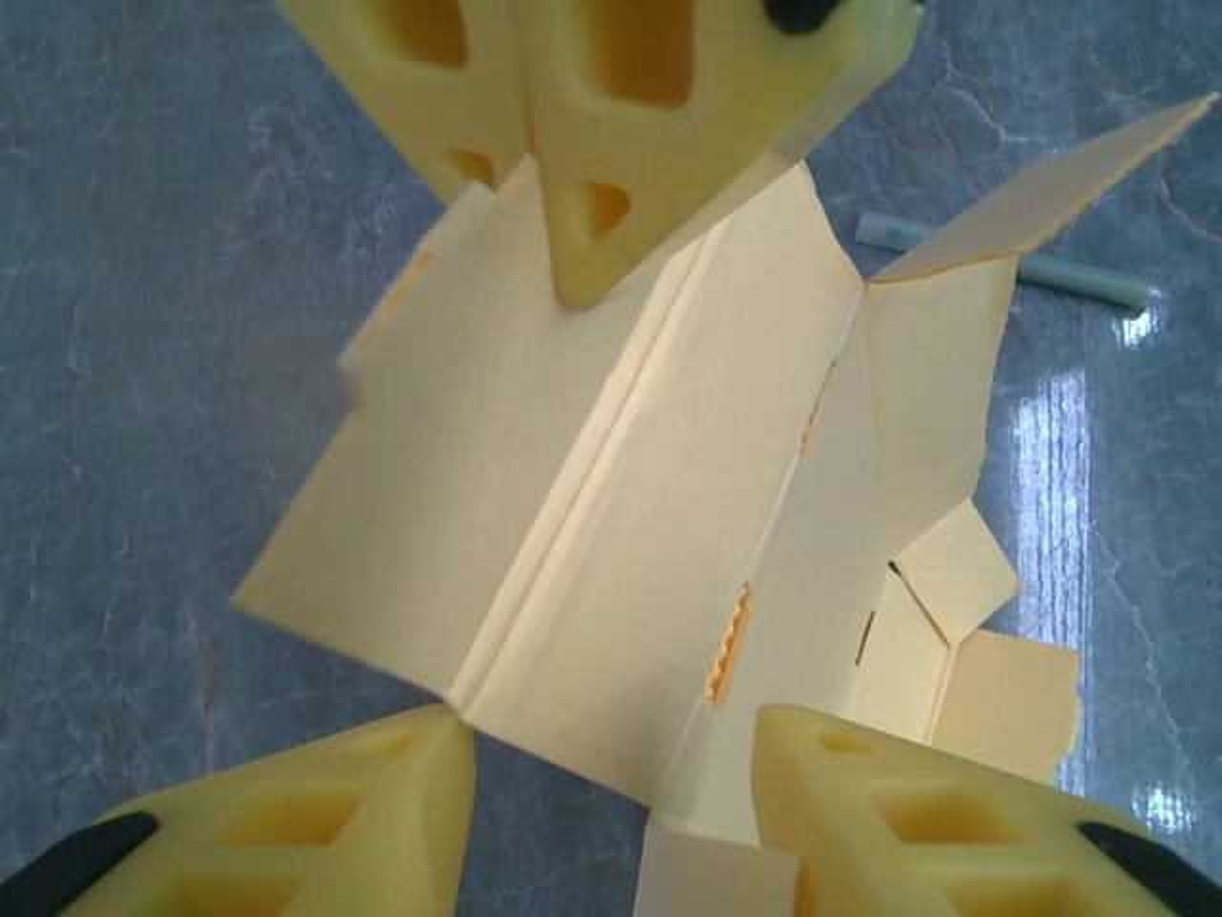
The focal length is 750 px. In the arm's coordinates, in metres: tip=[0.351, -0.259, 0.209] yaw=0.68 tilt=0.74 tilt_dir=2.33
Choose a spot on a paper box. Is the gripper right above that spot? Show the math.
Paper box: at (646, 516)
Where the gripper would land: (612, 737)
Gap right in the image ≈ 0.006 m
Gap up in the image ≈ 0.028 m
Image right, in the arm's axes = (cos(yaw), sin(yaw)) = (cos(0.68), sin(0.68)) = (0.778, 0.629)
Image up, in the arm's axes = (-sin(yaw), cos(yaw)) = (-0.629, 0.778)
Move = gap right * image right + gap up * image up = 0.006 * (0.778, 0.629) + 0.028 * (-0.629, 0.778) = (-0.013, 0.026) m
Goal = tip + move = (0.351, -0.259) + (-0.013, 0.026) = (0.338, -0.233) m
Distance to move = sqrt((-0.013)^2 + 0.026^2) = 0.029 m
Lined up (within 0.02 m)? 0.029 >= 0.02, so no
